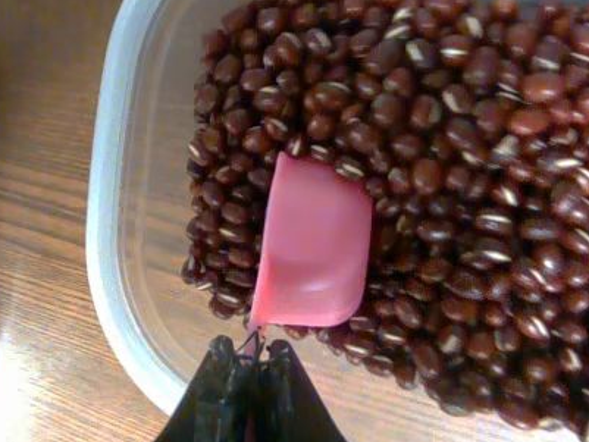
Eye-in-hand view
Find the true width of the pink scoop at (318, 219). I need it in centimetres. 2.4 cm.
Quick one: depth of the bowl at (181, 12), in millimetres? 109 mm.
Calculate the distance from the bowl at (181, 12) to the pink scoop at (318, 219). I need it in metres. 0.057 m.
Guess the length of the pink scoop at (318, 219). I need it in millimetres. 36 mm.
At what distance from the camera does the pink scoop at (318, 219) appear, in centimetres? 10.8 cm.
